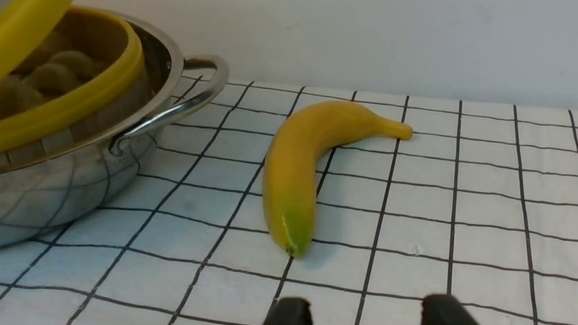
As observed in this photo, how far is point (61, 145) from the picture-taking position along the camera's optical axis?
38.5cm

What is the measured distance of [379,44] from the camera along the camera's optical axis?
565 millimetres

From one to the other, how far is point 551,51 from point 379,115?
0.535 feet

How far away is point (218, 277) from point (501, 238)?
17.9cm

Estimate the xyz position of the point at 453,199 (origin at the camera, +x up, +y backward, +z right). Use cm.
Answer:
(-2.6, -43.5, 11.5)

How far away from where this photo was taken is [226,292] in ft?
1.19

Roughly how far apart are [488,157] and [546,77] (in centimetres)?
11.8

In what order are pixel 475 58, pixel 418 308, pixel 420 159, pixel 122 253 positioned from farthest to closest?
pixel 475 58 → pixel 420 159 → pixel 122 253 → pixel 418 308

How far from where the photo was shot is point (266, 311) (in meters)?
0.35

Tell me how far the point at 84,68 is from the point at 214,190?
0.14 m

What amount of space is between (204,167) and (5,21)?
0.18m

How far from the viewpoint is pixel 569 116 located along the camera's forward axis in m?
0.54

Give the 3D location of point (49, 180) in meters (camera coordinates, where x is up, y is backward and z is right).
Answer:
(-0.010, -0.369, -0.133)

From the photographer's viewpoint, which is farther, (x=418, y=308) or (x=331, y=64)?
(x=331, y=64)

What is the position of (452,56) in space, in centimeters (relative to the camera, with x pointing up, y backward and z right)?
(9.4, -55.5, 14.4)

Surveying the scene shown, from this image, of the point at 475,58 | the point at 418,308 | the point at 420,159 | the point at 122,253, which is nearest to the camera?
the point at 418,308

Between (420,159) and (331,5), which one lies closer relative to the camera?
(420,159)

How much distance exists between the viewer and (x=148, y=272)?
37.8cm

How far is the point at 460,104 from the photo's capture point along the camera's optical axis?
56.1cm

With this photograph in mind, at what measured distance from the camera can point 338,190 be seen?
0.45 meters

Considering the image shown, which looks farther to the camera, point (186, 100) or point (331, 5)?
point (331, 5)

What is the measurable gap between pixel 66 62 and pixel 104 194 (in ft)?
0.42

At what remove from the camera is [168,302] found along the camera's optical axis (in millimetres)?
357
